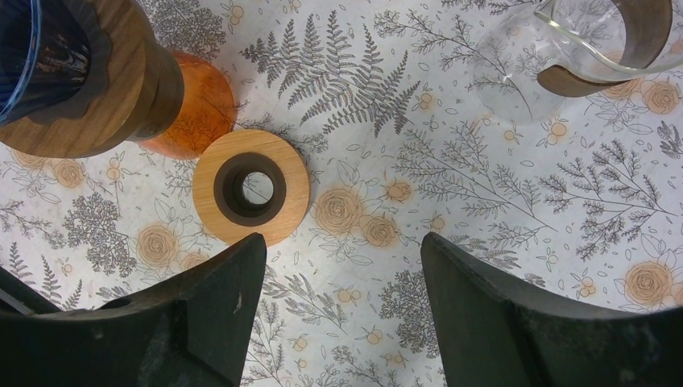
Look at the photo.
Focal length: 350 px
[request] camera to the point at (5, 203) distance pls
[reply] 32.7 centimetres
[request] Checking: how far is the point at (438, 264) from my camera right now?
[reply] 12.2 centimetres
[request] How much farther off is the point at (247, 122) than the point at (141, 364)?
[reply] 25.1 centimetres
[request] how far away is the point at (250, 136) from the camera in this shot
[reply] 28.8 centimetres
[request] Tell me how far into the scene the point at (90, 87) sits, measured from the camera.
[reply] 16.8 centimetres
[request] The point at (384, 307) — depth?
[reply] 31.7 centimetres
[request] Can you measure the point at (90, 87) to the point at (141, 364)?
[reply] 16.2 centimetres
[request] Please estimate how far the point at (250, 136) lies from the point at (438, 264).
[reply] 21.3 centimetres
